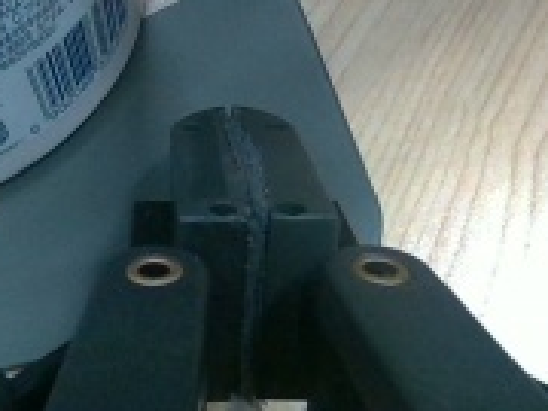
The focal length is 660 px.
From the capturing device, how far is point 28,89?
9.5cm

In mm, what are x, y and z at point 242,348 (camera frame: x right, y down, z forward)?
(-3, 14, 66)

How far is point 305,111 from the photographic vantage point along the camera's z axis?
0.403 feet

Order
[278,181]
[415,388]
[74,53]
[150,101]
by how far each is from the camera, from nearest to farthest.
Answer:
1. [415,388]
2. [278,181]
3. [74,53]
4. [150,101]

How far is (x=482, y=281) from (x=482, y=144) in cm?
2.6

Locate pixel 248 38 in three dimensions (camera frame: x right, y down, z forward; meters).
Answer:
(-0.005, -0.033, 0.129)

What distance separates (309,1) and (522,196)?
55 millimetres

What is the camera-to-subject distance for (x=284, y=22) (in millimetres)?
132

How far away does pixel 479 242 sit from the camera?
0.380 ft

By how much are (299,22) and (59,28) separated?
0.055 m

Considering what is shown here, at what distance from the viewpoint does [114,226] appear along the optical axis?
0.363ft

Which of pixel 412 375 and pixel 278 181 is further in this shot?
pixel 278 181

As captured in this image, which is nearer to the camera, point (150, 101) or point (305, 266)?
point (305, 266)

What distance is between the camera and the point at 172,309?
50mm

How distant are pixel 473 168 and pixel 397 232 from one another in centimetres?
1.9

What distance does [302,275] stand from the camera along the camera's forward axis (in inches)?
2.48

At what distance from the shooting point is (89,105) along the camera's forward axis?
0.112m

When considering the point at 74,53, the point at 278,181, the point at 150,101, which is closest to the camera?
the point at 278,181

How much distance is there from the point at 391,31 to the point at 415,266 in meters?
0.086

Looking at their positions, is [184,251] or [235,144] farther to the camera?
[235,144]

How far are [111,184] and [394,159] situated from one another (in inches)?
1.97

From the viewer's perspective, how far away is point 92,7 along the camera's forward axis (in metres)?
0.097

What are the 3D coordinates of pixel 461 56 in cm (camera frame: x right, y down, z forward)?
(3.5, -2.9, 13.3)
